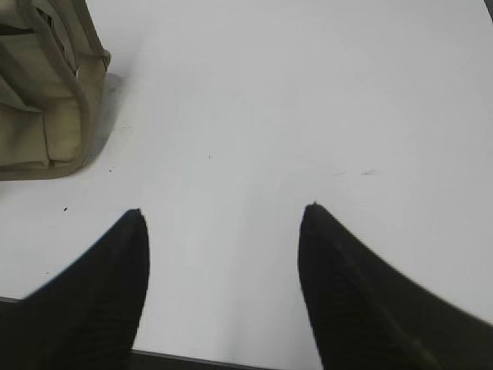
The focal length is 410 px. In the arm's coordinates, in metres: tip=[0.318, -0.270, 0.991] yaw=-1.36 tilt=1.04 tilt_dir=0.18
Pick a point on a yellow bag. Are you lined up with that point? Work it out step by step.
Yellow bag: pixel (29, 88)
Spot straight below the gripper: (201, 366)
Error right in the image ≈ -0.155 m
Error up in the image ≈ 0.207 m
Image right, in the arm's axes = (cos(yaw), sin(yaw)) = (cos(-1.36), sin(-1.36)) = (0.209, -0.978)
Image up, in the arm's axes = (-sin(yaw), cos(yaw)) = (0.978, 0.209)
Move = error right · image right + error up · image up = -0.155 · (0.209, -0.978) + 0.207 · (0.978, 0.209) = (0.170, 0.195) m
New position = tip + move = (0.318, -0.270) + (0.170, 0.195) = (0.488, -0.075) m
Distance to move = √(0.170² + 0.195²) = 0.259 m
Lined up (within 0.02 m)? 0.259 ≥ 0.02, so no
